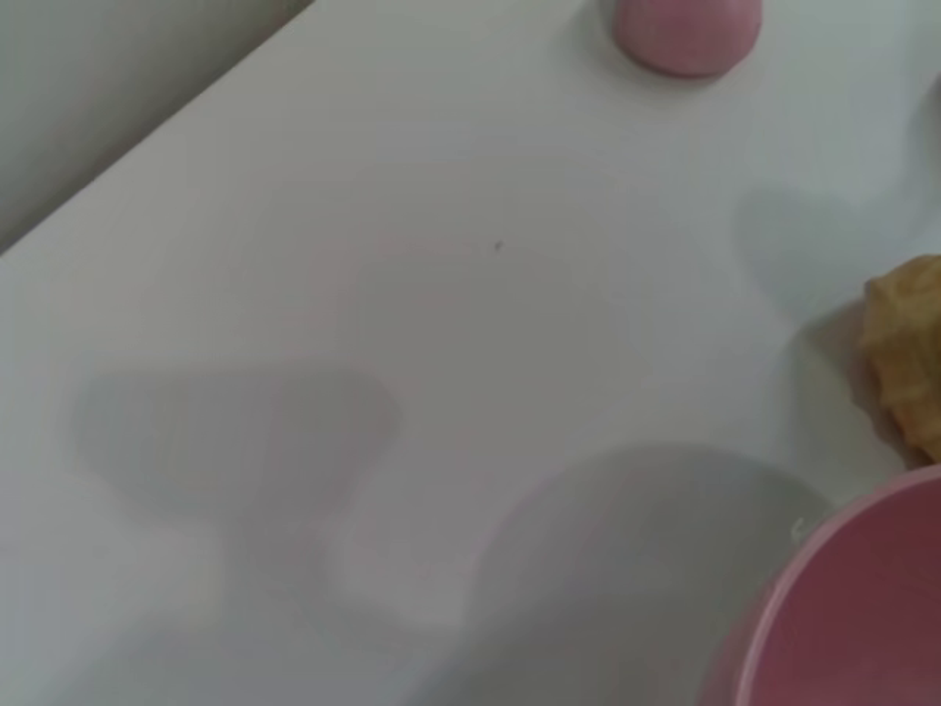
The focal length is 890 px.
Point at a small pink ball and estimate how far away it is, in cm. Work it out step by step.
Pixel: (687, 31)
Opposite edges: (613, 39), (756, 39)
Size in pixels = 756 - 613 = 143 px
Real size ≈ 5.9 cm
Depth = focal length · real size / size in pixels = 890 · 5.9 / 143 = 36.7 cm
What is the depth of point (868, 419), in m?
0.331
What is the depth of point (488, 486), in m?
0.312
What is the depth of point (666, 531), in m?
0.309
